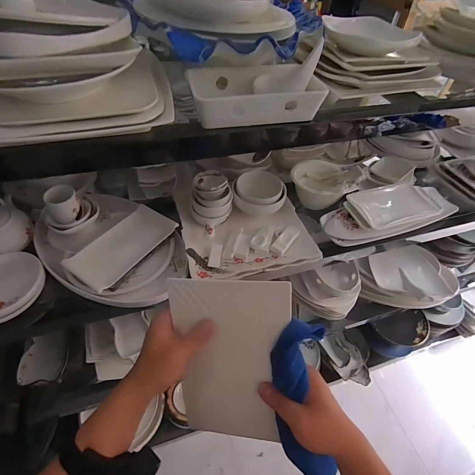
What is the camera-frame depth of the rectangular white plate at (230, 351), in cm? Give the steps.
Edge pixels: (231, 279), (231, 435)
Actual size parallel to the image plane ≈ 21.8 cm
Size in pixels = 435 − 279 = 156 px
Focal length ≈ 280 px
Depth = focal length × actual size ÷ size in pixels = 280 × 21.8 ÷ 156 = 39.1 cm
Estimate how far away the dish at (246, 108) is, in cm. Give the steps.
Edge pixels: (193, 98), (328, 93)
Actual size parallel to the image plane ≈ 26.0 cm
Size in pixels = √((328 − 193)² + (98 − 93)²) = 135 px
Depth = focal length × actual size ÷ size in pixels = 280 × 26.0 ÷ 135 = 53.9 cm
